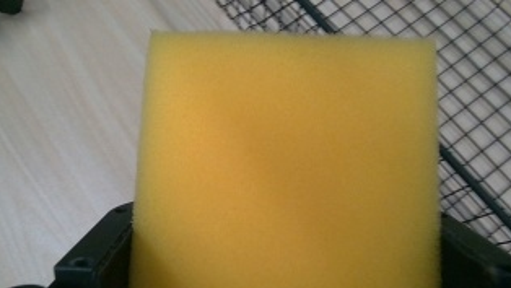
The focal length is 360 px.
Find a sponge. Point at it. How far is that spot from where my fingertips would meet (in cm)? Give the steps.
Where the fingertips would meet: pixel (266, 215), depth ≈ 11.2 cm
Sponge: pixel (285, 212), depth ≈ 6.9 cm
Forward = object depth − fingertip depth = 6.9 − 11.2 = -4.3 cm
Right of the fingertips ≈ 0.0 cm
Down from the fingertips ≈ -0.3 cm
Total distance = √(forward² + right² + down²) = √((-4.3)² + 0.0² + (-0.3)²) = 4.3 cm
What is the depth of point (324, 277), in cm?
6.9
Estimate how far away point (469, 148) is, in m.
0.213
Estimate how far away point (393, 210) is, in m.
0.069
